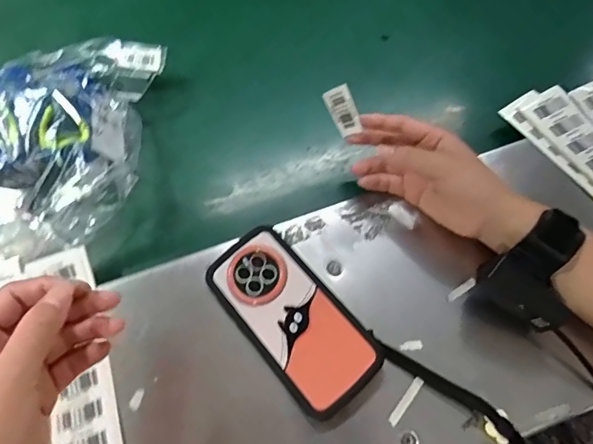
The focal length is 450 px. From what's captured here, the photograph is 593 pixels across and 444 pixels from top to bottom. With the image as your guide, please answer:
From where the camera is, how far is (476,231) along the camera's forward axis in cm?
41.9

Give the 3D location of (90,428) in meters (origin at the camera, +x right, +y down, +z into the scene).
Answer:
(-0.171, 0.169, 0.378)

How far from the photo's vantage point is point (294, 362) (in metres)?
0.391

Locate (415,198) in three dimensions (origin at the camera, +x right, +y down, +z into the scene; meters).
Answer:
(0.118, -0.025, 0.456)

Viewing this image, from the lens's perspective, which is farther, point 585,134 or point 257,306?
point 585,134

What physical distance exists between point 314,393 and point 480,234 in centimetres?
20.3

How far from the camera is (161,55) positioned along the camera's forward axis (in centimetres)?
52.3

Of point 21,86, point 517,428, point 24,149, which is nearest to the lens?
point 517,428

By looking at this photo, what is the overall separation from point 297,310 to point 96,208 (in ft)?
0.812

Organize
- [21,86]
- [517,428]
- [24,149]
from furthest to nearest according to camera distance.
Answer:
[21,86] → [24,149] → [517,428]

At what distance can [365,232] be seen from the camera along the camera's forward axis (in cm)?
45.1

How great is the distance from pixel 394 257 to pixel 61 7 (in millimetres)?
622

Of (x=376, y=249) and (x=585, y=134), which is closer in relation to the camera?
(x=376, y=249)

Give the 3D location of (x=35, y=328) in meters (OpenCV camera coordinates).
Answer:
(-0.139, 0.056, 0.237)

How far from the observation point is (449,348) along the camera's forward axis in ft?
1.365

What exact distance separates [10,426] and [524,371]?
388 mm

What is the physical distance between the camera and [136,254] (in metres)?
0.471

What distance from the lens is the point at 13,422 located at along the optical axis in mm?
219

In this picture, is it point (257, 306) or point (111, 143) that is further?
point (111, 143)

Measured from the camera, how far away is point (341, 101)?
44.1 cm

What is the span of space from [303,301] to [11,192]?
31.5 centimetres

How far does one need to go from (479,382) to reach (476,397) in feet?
0.055

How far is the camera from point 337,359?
389 mm
